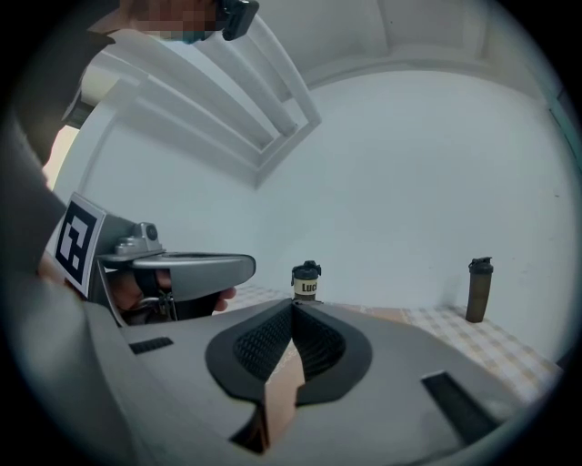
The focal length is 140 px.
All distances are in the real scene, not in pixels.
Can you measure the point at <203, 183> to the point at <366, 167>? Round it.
Approximately 88 cm.

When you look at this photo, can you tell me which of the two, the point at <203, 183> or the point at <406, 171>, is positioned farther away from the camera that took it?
The point at <203, 183> is more distant.

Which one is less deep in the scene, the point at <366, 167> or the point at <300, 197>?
The point at <366, 167> is in front.

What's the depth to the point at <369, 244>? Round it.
57 cm from the camera.

